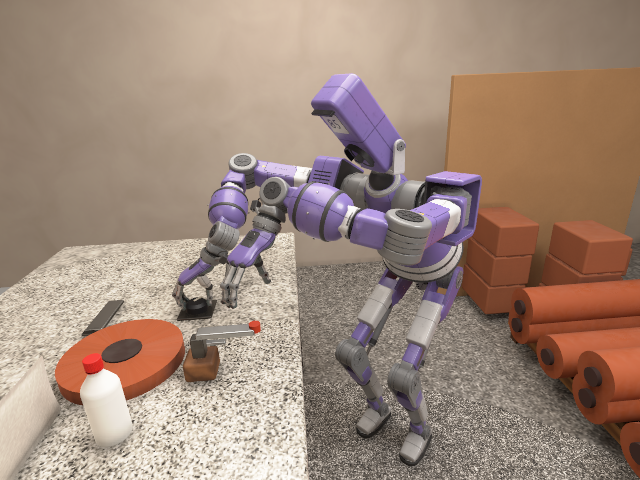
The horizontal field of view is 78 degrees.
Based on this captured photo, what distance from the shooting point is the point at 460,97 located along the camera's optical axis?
7.019ft

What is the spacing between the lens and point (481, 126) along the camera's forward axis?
7.236 feet

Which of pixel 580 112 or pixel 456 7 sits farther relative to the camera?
pixel 456 7

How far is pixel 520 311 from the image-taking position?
1859mm

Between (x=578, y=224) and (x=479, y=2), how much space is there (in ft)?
5.091

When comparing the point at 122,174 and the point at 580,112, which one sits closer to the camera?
the point at 580,112

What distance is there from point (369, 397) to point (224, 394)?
2.846 feet

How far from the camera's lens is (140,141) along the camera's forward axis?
8.799 feet

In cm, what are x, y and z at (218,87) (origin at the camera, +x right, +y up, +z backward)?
(-66.6, 100.0, -259.9)

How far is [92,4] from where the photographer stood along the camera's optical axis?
7.795ft

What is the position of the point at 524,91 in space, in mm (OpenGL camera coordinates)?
(1112, 808, -2155)

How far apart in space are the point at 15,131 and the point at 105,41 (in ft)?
2.813

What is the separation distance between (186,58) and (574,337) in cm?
261.9

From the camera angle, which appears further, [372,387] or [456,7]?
[456,7]

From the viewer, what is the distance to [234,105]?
264.7 cm

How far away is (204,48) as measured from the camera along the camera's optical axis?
2.509m

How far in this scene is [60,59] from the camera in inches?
97.13

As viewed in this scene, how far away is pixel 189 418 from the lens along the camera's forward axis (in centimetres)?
79.9

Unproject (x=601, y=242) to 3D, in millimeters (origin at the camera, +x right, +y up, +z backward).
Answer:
(1325, -12, -1865)

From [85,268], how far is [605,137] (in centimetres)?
274.5

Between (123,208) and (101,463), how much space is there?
2.440 metres

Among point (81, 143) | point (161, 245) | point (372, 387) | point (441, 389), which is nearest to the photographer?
point (372, 387)

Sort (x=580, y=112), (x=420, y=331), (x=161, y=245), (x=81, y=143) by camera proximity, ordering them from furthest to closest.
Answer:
(x=81, y=143) > (x=580, y=112) > (x=161, y=245) > (x=420, y=331)
